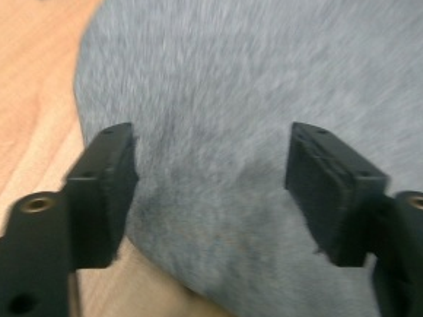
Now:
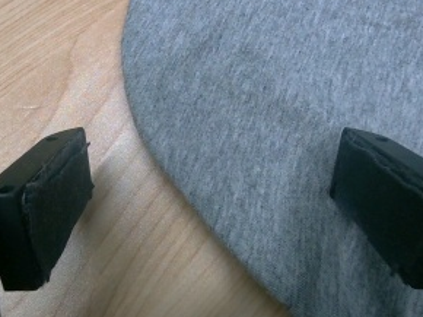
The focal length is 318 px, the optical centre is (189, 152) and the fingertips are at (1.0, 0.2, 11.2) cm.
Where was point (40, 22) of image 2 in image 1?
[12, 72]
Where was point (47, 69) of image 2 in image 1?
[20, 110]
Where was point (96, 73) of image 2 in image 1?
[61, 109]
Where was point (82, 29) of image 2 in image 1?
[47, 73]
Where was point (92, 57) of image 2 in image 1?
[56, 95]
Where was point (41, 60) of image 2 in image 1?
[15, 103]
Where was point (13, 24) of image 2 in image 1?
out of view
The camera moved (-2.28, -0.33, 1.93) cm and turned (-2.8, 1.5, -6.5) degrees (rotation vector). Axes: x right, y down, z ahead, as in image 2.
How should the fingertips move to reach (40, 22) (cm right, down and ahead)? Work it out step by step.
Same point in image 1: (12, 72)
Lens distortion: small
Corrected for the turn = (12, 72) rotated by (2.8, -1.5, 6.5) degrees = (10, 33)
Shift in x = 10 - 40 = -30 px
Pixels from centre = 10 - 189 = -179 px
Depth = (focal length * move right - pixels from centre * move ahead) / shift = (318 * (-2.28) - (-179) * 1.93) / (-30) = (-725.04 - (-345.47)) / (-30) = -379.57 / (-30) = 12.7 cm
Right of the camera = (x - centre x) * depth / focal length = (40 - 189) * 12.7 / 318 = -6.0 cm
Down from the camera = (y - centre y) * depth / focal length = (22 - 152) * 12.7 / 318 = -5.2 cm
From the fingertips = (right, down, depth) - fingertips = (-6.0, -5.2, 12.7) - (1.0, 0.2, 11.2) = (-7.0, -5.4, 1.5) cm
Between the fingers? no
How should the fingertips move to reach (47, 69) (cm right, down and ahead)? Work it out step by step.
Same point in image 1: (20, 110)
Lens distortion: small
Corrected for the turn = (20, 110) rotated by (2.8, -1.5, 6.5) degrees = (14, 74)
Shift in x = 14 - 47 = -33 px
Pixels from centre = 14 - 189 = -175 px
Depth = (focal length * move right - pixels from centre * move ahead) / shift = (318 * (-2.28) - (-175) * 1.93) / (-33) = (-725.04 - (-337.75)) / (-33) = -387.29 / (-33) = 11.7 cm
Right of the camera = (x - centre x) * depth / focal length = (47 - 189) * 11.7 / 318 = -5.2 cm
Down from the camera = (y - centre y) * depth / focal length = (69 - 152) * 11.7 / 318 = -3.1 cm
From the fingertips = (right, down, depth) - fingertips = (-5.2, -3.1, 11.7) - (1.0, 0.2, 11.2) = (-6.2, -3.3, 0.5) cm
Between the fingers? no
